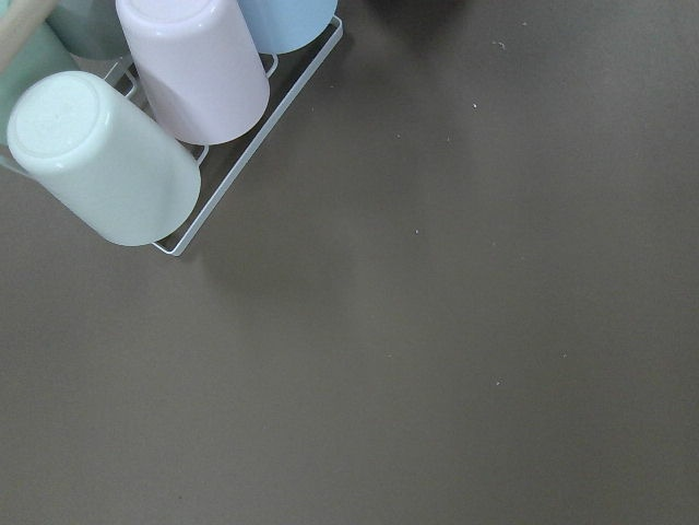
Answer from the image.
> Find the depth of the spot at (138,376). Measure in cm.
~38.2 centimetres.
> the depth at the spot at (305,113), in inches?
~15.9 inches.
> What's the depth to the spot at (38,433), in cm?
~37.9 centimetres.
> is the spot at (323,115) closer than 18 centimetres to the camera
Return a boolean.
False
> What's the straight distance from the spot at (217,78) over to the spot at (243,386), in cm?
~21.9 centimetres.
